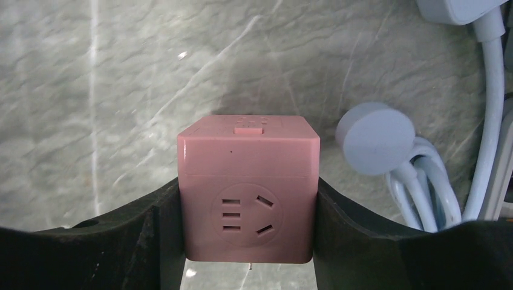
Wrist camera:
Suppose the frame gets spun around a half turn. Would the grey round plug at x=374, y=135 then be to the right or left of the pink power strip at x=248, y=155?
Left.
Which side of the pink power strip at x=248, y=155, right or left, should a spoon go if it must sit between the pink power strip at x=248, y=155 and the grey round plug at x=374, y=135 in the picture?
Right.
